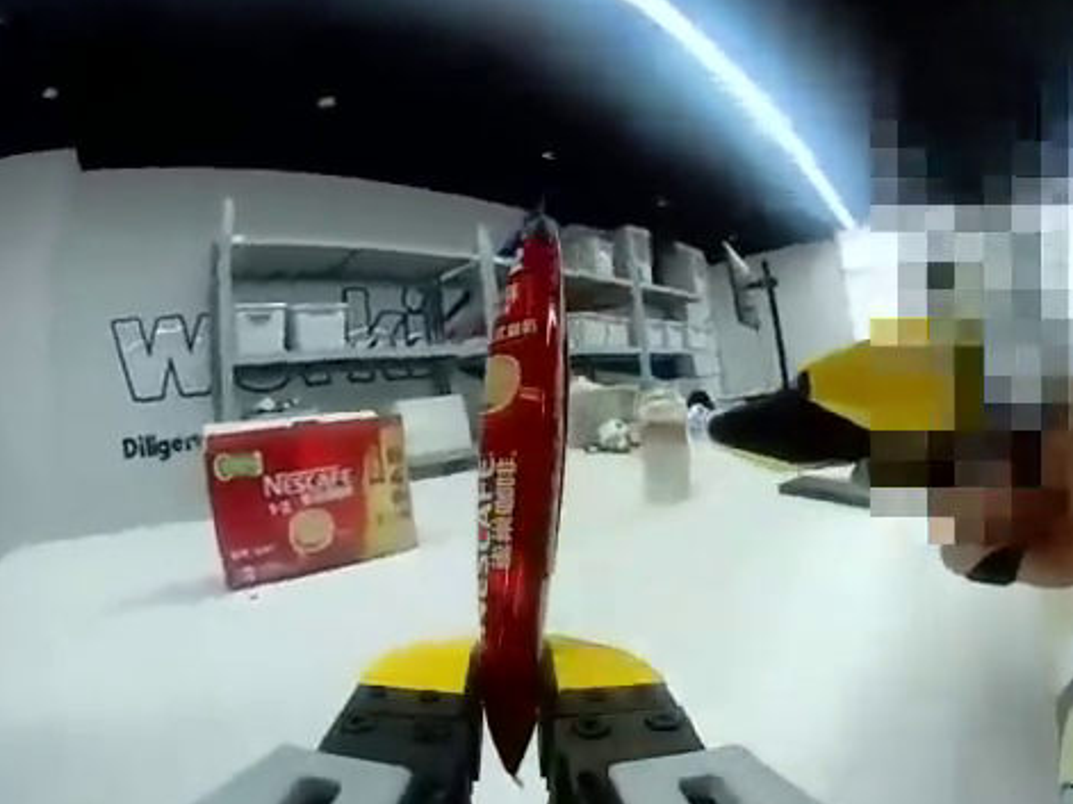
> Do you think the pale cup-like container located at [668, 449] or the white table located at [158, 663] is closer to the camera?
Of the pale cup-like container located at [668, 449] and the white table located at [158, 663], the camera is closer to the white table.
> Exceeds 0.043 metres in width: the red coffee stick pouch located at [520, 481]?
Nope
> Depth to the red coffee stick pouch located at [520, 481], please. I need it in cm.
Along the camera's viewing axis, the red coffee stick pouch located at [520, 481] is 10.2 centimetres out.
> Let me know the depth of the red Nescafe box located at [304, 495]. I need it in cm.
The camera sees the red Nescafe box located at [304, 495] at a depth of 49.1 centimetres.
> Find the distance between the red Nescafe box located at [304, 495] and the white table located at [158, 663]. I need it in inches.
The Euclidean distance from the red Nescafe box located at [304, 495] to the white table located at [158, 663] measures 10.3 inches.
